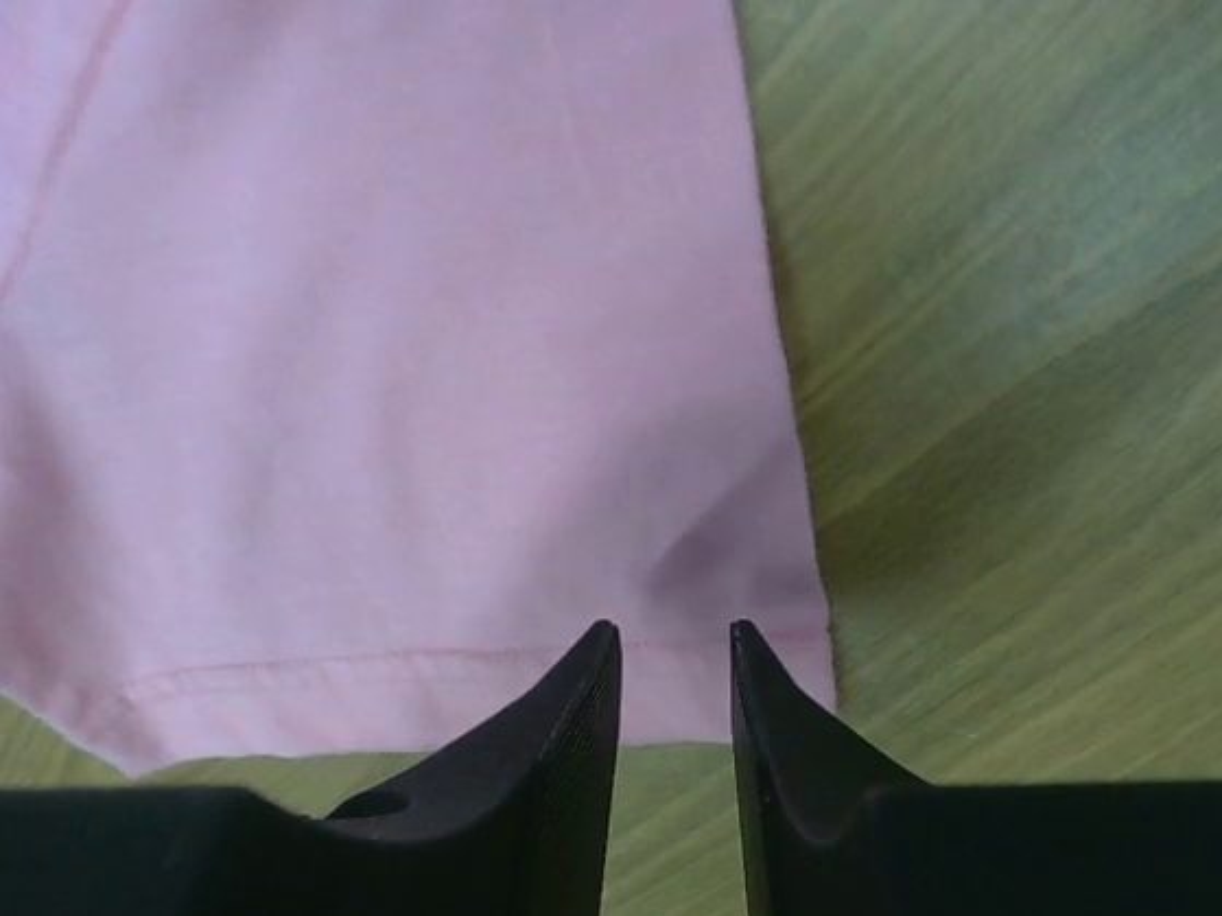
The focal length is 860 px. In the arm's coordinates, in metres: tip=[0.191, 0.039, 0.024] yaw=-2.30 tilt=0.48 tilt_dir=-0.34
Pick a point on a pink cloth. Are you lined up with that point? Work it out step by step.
Pink cloth: pixel (396, 381)
Where the gripper would land: (686, 605)
Gap right in the image ≈ -0.050 m
Gap up in the image ≈ 0.041 m
Image right, in the arm's axes = (cos(yaw), sin(yaw)) = (cos(-2.30), sin(-2.30)) = (-0.666, -0.746)
Image up, in the arm's axes = (-sin(yaw), cos(yaw)) = (0.746, -0.666)
Move = gap right * image right + gap up * image up = -0.050 * (-0.666, -0.746) + 0.041 * (0.746, -0.666) = (0.064, 0.010) m
New position = tip + move = (0.191, 0.039) + (0.064, 0.010) = (0.255, 0.049) m
Distance to move = sqrt(0.064^2 + 0.010^2) = 0.065 m
Lined up (within 0.02 m)? 0.065 >= 0.02, so no
